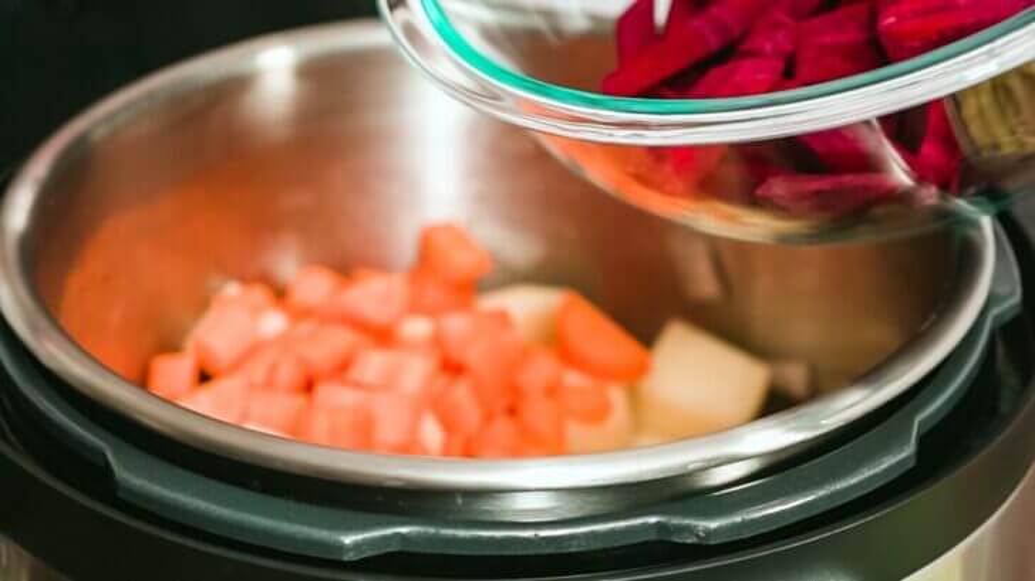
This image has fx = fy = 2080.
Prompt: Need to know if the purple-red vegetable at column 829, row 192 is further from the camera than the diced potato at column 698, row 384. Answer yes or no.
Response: no

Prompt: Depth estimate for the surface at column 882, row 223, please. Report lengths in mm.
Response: 437

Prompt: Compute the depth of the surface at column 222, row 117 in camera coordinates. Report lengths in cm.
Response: 53.4

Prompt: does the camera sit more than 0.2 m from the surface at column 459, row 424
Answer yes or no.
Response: yes

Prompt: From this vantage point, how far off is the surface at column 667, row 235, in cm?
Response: 54.9

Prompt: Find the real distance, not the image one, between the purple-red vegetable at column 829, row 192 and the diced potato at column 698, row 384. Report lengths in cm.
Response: 12.3

